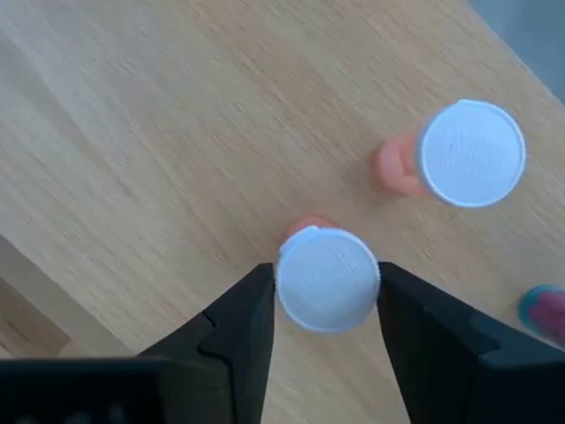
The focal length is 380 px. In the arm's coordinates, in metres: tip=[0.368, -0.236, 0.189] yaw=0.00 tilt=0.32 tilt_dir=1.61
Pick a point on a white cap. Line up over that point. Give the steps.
White cap: pixel (471, 143)
Spot straight below the gripper: (331, 277)
Gap right in the image: about 0.033 m
Gap up in the image: about 0.037 m
Image right, in the arm's axes = (cos(yaw), sin(yaw)) = (cos(0.00), sin(0.00)) = (1.000, 0.000)
Image up, in the arm's axes = (-sin(yaw), cos(yaw)) = (0.000, 1.000)
Move = gap right * image right + gap up * image up = 0.033 * (1.000, 0.000) + 0.037 * (0.000, 1.000) = (0.033, 0.037) m
New position = tip + move = (0.368, -0.236) + (0.033, 0.037) = (0.401, -0.199) m
Distance to move = sqrt(0.033^2 + 0.037^2) = 0.050 m
Lined up already (within 0.02 m)? 0.050 >= 0.02, so no
